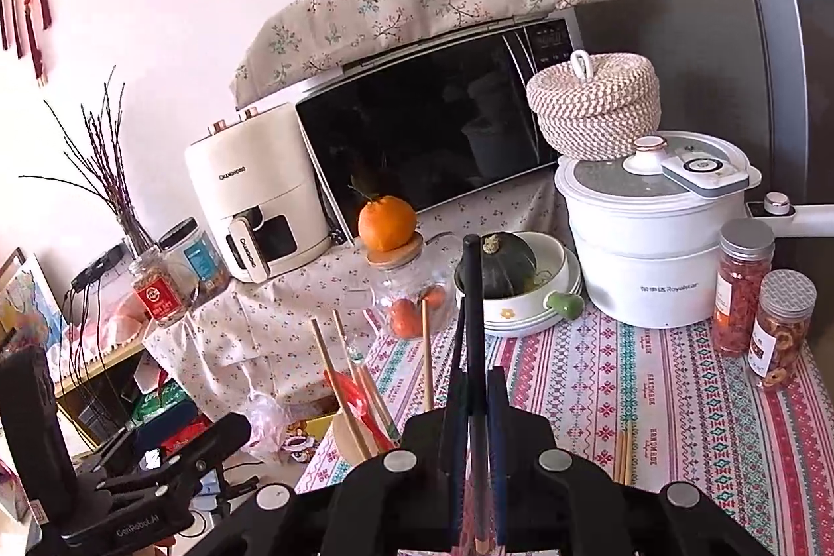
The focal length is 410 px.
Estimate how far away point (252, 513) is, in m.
0.055
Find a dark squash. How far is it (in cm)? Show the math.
Position in the image: (508, 260)
Edges: (508, 232), (510, 296)
Size in the image = sqrt((510 - 508)^2 + (296 - 232)^2) = 64 px
Actual size ≈ 8.4 cm
Depth = focal length * actual size / size in the image = 410 * 8.4 / 64 = 53.8 cm
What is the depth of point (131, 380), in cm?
76.6
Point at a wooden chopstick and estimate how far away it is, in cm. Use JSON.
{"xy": [353, 425], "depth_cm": 29.2}
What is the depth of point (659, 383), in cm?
40.0
